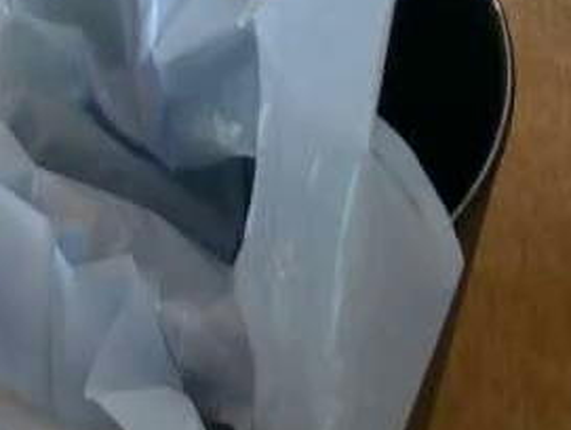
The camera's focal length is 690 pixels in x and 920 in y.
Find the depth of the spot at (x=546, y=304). 53 cm
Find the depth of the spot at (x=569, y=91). 65 cm
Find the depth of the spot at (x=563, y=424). 49 cm
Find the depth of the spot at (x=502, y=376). 50 cm
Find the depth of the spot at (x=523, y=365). 51 cm
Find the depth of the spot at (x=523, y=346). 52 cm
